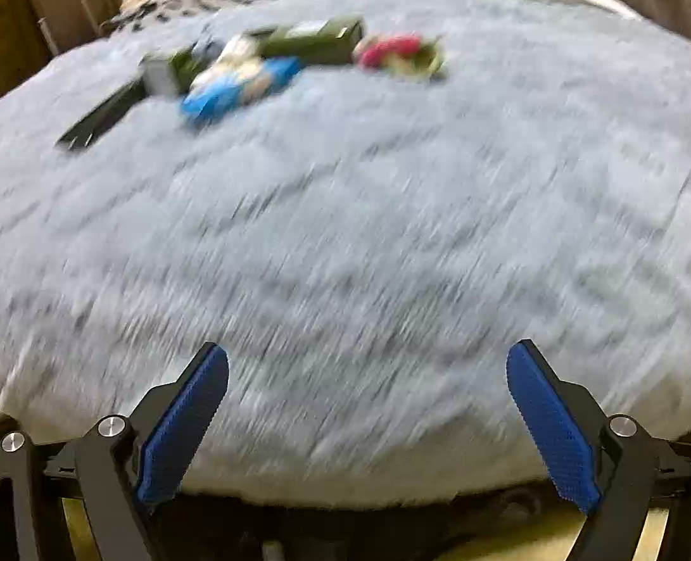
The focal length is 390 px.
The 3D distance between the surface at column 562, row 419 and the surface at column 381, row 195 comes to 5 inches.
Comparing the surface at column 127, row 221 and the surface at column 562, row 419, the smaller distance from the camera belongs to the surface at column 562, row 419.
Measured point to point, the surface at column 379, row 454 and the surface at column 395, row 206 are 4 inches apart.
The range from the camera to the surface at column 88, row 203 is 7 inches.
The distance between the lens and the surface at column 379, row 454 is 5 inches.
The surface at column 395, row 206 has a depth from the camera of 6 inches.
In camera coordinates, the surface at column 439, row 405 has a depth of 5 inches.
